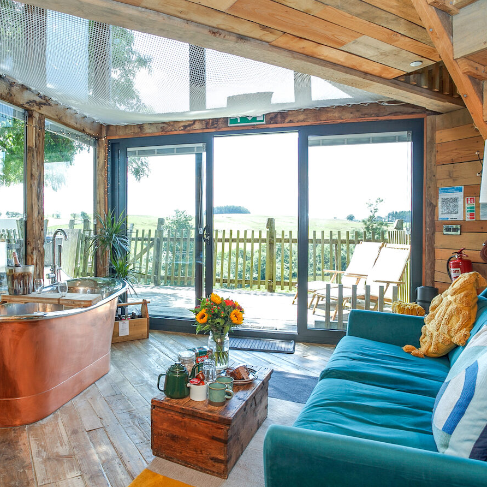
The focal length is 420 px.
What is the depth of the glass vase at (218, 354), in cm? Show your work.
Opposite edges: (220, 332), (219, 372)
Actual size ≈ 23.1 cm
Size in the image = √((220 - 219)² + (372 - 332)²) = 40 px
Distance = focal length × actual size / size in the image = 420 × 23.1 / 40 = 242.6 cm
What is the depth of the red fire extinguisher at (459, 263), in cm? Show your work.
Opposite edges: (448, 273), (471, 260)
Actual size ≈ 22.7 cm
Size in the image = √((471 - 448)² + (273 - 260)²) = 26 px
Distance = focal length × actual size / size in the image = 420 × 22.7 / 26 = 366.7 cm
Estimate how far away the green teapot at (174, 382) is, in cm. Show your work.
Opposite edges: (174, 363), (174, 398)
Actual size ≈ 17.9 cm
Size in the image = 398 - 363 = 35 px
Distance = focal length × actual size / size in the image = 420 × 17.9 / 35 = 214.8 cm
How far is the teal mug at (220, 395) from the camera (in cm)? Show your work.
Opposite edges: (208, 394), (233, 394)
Actual size ≈ 12.3 cm
Size in the image = 233 - 208 = 25 px
Distance = focal length × actual size / size in the image = 420 × 12.3 / 25 = 206.6 cm
